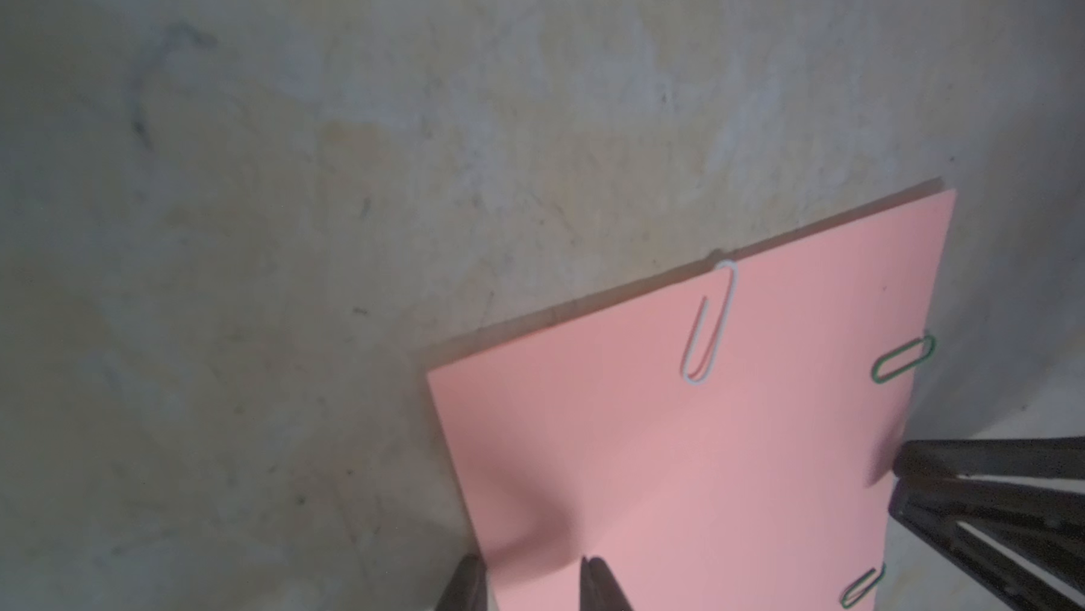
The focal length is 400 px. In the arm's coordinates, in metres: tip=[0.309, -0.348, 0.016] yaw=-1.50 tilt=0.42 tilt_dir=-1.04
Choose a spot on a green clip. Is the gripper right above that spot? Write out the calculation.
Green clip: pixel (926, 341)
Going straight down, the gripper lands at: (521, 570)
Error right in the picture ≈ 0.135 m
Error up in the picture ≈ 0.040 m
Picture right, in the arm's axes = (cos(yaw), sin(yaw)) = (cos(-1.50), sin(-1.50)) = (0.071, -0.997)
Picture up, in the arm's axes = (-sin(yaw), cos(yaw)) = (0.997, 0.071)
Move = error right × picture right + error up × picture up = 0.135 × (0.071, -0.997) + 0.040 × (0.997, 0.071) = (0.049, -0.132) m
Goal = tip + move = (0.309, -0.348) + (0.049, -0.132) = (0.358, -0.480) m
Length of the move = √(0.049² + (-0.132)²) = 0.141 m
Lined up (within 0.02 m)? 0.141 ≥ 0.02, so no
